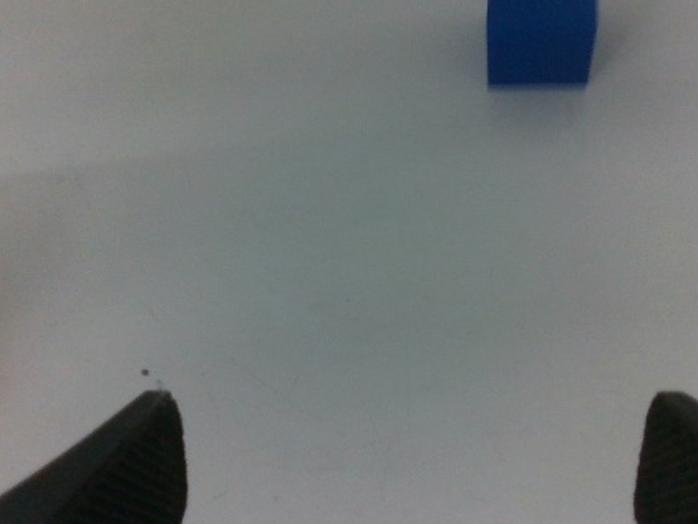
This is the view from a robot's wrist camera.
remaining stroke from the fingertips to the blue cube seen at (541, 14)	26 centimetres
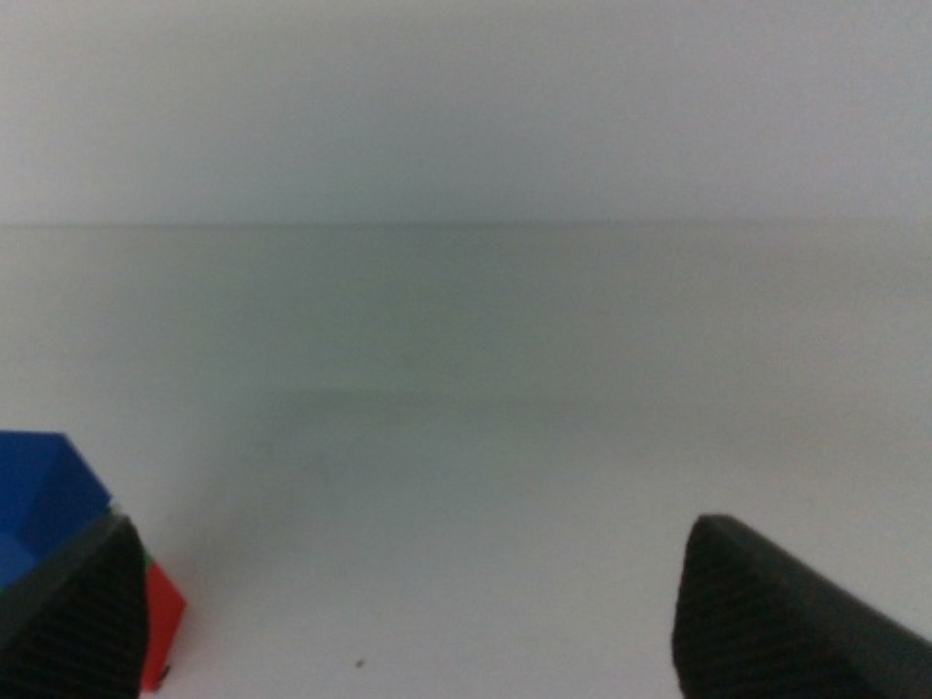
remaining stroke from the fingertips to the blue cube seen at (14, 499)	21 centimetres
